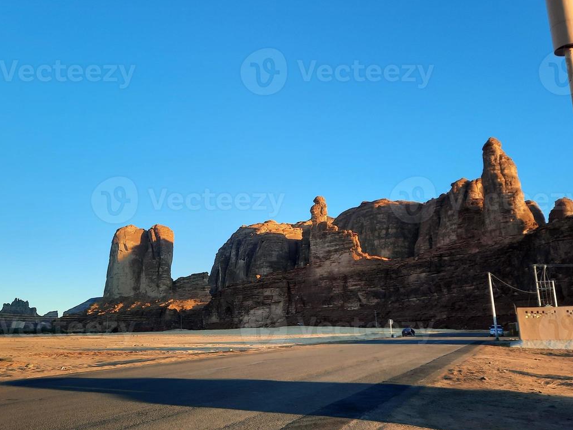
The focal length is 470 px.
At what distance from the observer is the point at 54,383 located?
443 inches

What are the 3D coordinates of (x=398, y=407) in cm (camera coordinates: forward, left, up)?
(869, -201, -347)

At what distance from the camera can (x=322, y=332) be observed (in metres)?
71.2

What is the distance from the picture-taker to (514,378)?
14.0m

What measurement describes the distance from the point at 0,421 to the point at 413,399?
7347mm

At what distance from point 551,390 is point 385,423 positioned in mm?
6703

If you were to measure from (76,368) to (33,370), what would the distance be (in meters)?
1.37

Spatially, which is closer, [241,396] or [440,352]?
[241,396]

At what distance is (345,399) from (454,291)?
220ft

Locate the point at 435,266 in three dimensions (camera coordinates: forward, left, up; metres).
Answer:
(75.51, -23.01, -8.12)

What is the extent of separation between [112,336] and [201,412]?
66.5 meters

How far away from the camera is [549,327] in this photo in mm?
29440

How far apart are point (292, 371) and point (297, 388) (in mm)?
3599

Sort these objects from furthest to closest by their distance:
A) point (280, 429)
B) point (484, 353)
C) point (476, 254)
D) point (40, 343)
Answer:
point (476, 254) → point (40, 343) → point (484, 353) → point (280, 429)

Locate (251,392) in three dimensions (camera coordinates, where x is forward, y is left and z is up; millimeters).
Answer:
(9995, 759, -3750)

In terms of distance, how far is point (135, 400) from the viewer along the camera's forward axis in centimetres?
867

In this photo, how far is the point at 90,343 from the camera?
45289 mm

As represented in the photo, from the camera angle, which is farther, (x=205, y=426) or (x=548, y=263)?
(x=548, y=263)

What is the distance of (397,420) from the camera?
7.53 meters

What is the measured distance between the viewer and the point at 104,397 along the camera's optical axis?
8936 millimetres

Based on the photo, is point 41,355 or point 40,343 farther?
point 40,343

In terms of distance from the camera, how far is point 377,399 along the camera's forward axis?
30.9ft

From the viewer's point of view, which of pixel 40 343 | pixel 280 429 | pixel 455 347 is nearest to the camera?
pixel 280 429
